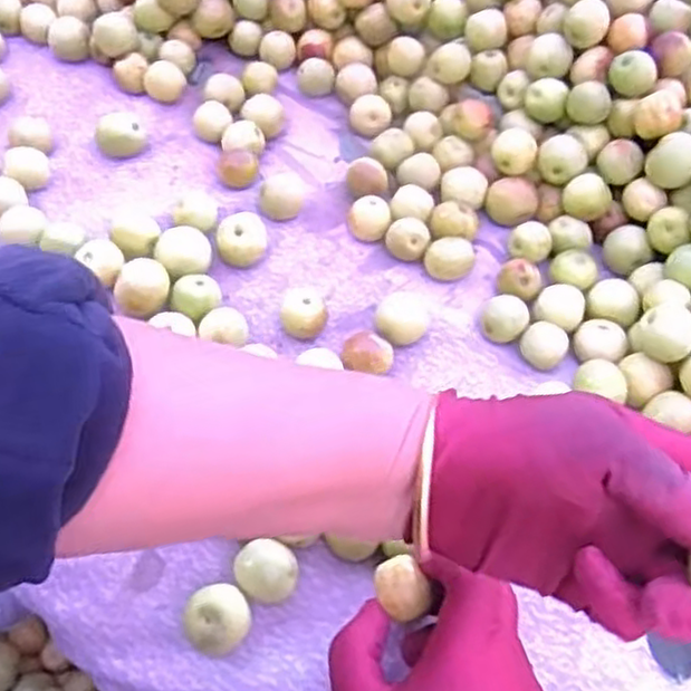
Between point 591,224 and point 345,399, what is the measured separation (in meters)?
0.315

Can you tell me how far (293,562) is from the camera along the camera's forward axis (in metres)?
0.394

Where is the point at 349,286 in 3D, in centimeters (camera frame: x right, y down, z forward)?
(0.3, -3.8, 50.1)

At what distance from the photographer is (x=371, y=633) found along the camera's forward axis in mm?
349

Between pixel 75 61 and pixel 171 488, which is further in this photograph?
pixel 75 61

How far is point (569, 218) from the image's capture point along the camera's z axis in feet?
1.698

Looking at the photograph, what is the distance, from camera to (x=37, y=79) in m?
0.593

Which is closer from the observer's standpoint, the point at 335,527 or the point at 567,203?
the point at 335,527

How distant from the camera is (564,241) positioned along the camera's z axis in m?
0.517

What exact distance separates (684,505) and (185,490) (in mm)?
161

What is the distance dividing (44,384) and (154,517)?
0.197ft

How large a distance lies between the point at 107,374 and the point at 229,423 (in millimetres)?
44

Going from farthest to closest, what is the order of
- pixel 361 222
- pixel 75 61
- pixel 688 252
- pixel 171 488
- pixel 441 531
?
pixel 75 61 > pixel 361 222 > pixel 688 252 > pixel 441 531 > pixel 171 488

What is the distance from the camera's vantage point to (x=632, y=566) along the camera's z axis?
285 millimetres

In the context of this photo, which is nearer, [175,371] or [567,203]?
[175,371]

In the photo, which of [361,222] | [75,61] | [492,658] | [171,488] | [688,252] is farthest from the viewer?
[75,61]

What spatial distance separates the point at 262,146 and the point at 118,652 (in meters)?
0.341

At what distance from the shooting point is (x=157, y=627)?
39.5cm

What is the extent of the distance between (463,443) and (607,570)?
0.203ft

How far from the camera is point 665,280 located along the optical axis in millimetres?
476

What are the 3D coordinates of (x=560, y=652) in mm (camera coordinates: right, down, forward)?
(106, 150, 390)

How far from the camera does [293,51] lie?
60.2 centimetres

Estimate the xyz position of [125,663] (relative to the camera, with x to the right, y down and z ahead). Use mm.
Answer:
(-108, 157, 395)
